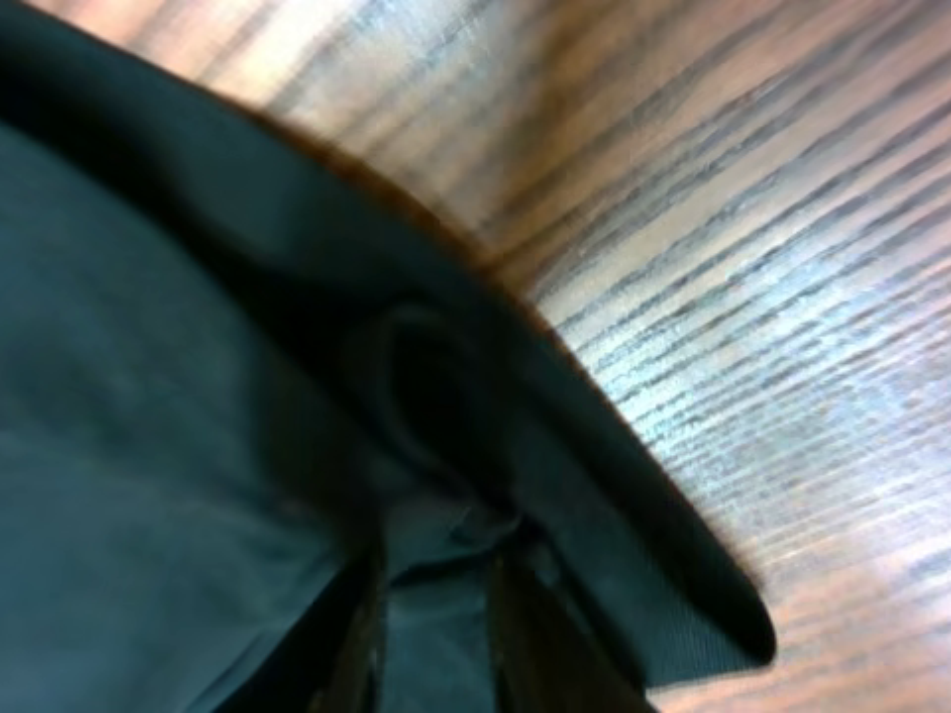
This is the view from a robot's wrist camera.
Q1. Left or right: where is the shirt @ (46,399) relative to the jaws?
A1. left

Q2. For the gripper to line up with the shirt @ (46,399), what vertical move in the tool frame is needed? Use centimetres.
A2. 1.3 up

